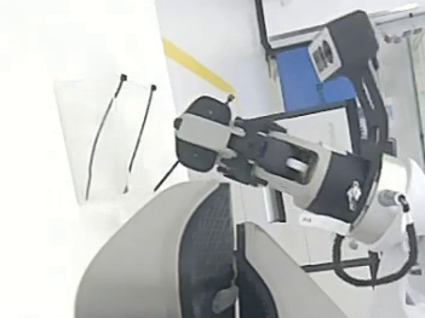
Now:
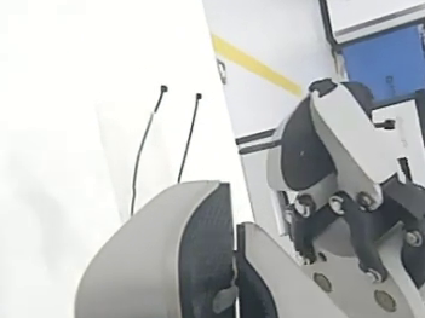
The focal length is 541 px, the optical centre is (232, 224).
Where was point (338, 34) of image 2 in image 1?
[272, 39]
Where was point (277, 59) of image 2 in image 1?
[214, 59]
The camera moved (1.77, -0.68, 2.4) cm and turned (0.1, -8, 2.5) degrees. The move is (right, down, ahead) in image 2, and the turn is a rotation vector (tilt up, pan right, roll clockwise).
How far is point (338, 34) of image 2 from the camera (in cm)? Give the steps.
Same point in image 1: (272, 39)
Lens distortion: small
Without the rotation = (272, 39) rotated by (-0.1, 8, -2.5) degrees = (341, 33)
Disparity in x = 341 - 338 = 3 px, too small to triangulate
Estimated depth: about 463.0 cm
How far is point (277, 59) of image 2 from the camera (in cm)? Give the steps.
Same point in image 1: (214, 59)
Lens distortion: small
Without the rotation = (214, 59) rotated by (-0.1, 8, -2.5) degrees = (283, 59)
Disparity in x = 283 - 277 = 6 px, too small to triangulate
Estimated depth: about 313.6 cm
